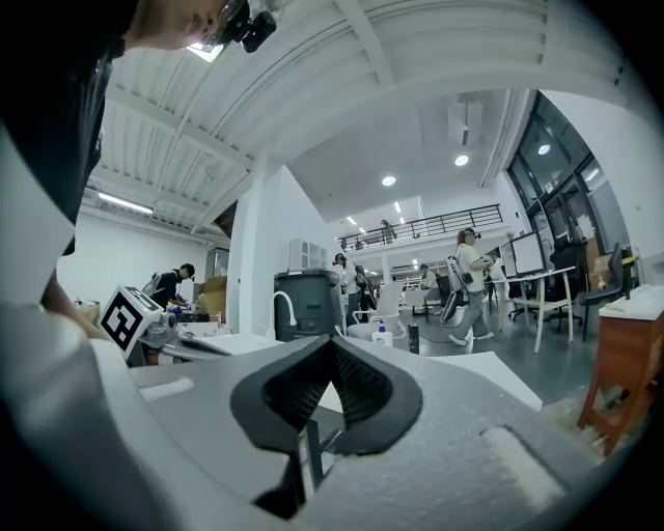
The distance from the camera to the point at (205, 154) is 59.6 in.
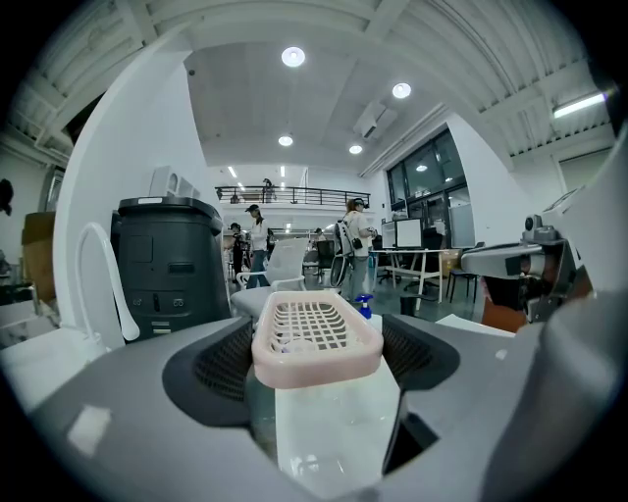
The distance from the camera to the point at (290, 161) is 226.7 in.
